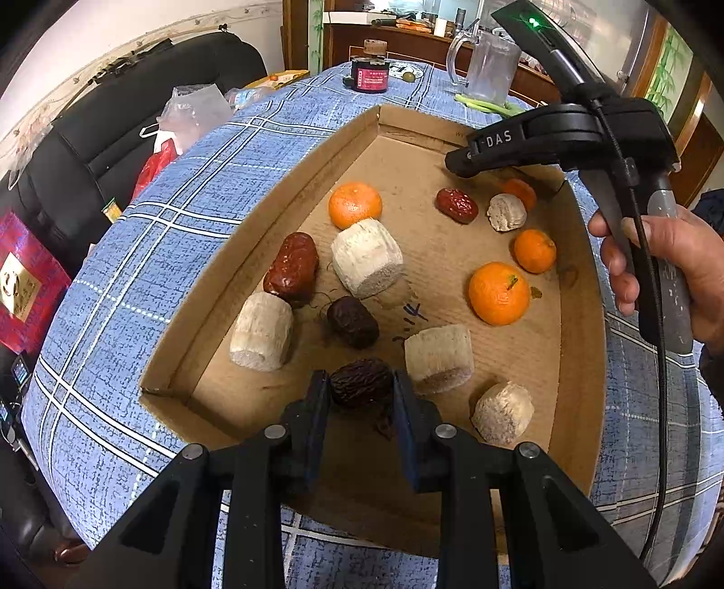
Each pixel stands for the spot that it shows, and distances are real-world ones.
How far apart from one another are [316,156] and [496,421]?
0.19 meters

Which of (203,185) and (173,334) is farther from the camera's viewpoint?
(203,185)

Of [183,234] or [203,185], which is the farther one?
[203,185]

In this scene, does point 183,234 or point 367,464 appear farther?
point 183,234

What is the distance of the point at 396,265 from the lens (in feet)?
0.45

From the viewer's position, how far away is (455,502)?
4.7 centimetres

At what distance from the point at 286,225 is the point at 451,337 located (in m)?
0.12

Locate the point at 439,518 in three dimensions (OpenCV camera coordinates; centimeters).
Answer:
(3.7, 10.1, 9.9)

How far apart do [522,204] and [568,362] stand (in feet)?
0.39

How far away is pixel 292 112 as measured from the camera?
10.38 inches

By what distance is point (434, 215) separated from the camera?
19.2 cm

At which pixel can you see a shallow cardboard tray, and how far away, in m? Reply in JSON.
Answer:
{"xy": [582, 317], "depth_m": 0.139}

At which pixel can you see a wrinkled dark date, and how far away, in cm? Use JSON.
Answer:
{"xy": [361, 383], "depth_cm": 11.5}

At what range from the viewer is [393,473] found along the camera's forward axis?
11.0 centimetres

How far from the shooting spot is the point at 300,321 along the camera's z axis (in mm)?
144

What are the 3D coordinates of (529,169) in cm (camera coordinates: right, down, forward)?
(16.5, -13.3, 21.2)

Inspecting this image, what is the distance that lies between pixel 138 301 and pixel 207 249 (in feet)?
0.20

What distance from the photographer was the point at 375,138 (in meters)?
0.25

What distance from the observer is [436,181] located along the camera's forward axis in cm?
21.7
